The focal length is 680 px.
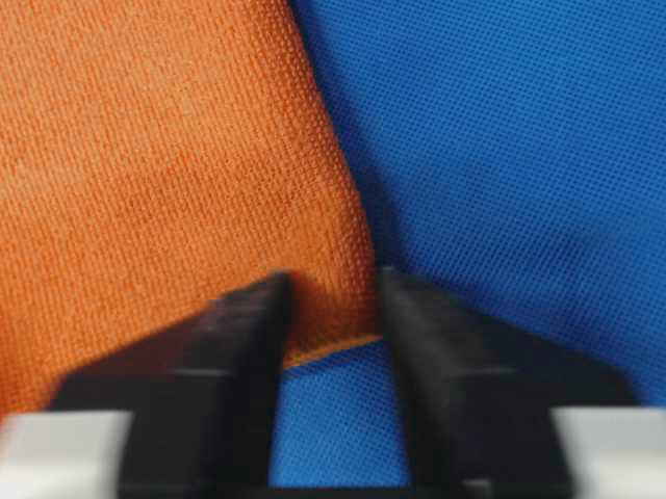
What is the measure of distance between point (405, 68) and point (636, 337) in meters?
0.08

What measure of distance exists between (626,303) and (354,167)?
71 millimetres

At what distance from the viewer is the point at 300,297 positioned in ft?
0.49

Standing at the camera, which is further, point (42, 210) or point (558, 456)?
point (42, 210)

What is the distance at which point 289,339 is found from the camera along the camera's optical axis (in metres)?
0.15

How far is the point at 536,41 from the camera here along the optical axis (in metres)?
0.16

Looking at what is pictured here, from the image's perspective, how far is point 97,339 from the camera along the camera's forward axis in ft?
0.52

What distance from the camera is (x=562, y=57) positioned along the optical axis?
16.1cm

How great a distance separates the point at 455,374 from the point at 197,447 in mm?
39

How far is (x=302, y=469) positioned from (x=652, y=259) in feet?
0.31

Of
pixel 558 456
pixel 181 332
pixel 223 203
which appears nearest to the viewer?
pixel 558 456

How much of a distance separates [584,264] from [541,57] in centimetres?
5.1

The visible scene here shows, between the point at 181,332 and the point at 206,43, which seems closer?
the point at 181,332

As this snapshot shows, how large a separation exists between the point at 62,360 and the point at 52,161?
49 mm

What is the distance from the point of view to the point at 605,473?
0.257ft

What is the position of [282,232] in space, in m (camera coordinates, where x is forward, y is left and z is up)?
(0.154, 0.011, 0.006)

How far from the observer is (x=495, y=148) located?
0.16 metres

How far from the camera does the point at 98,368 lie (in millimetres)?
99

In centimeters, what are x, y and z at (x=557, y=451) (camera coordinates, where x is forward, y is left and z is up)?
(7.9, -2.7, -2.2)

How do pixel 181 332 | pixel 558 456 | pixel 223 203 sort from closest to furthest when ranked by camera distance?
pixel 558 456, pixel 181 332, pixel 223 203

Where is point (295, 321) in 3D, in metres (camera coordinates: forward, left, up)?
(0.149, 0.007, -0.014)

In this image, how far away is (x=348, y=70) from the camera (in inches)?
6.69

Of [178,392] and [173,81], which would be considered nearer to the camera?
[178,392]
